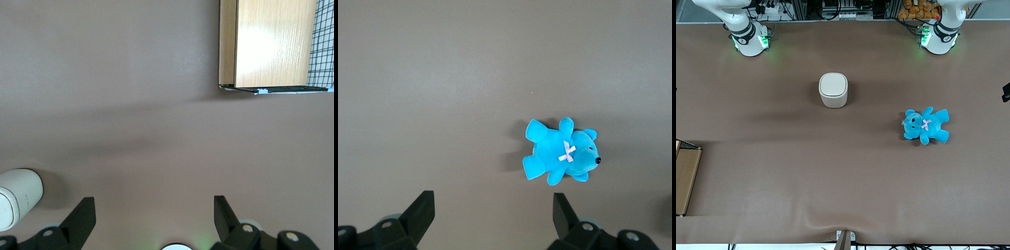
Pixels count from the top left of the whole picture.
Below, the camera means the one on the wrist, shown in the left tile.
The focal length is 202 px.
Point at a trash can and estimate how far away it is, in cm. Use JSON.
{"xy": [18, 200], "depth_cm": 53.7}
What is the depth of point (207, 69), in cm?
57.3
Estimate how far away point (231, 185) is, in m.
0.654
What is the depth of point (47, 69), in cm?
57.1
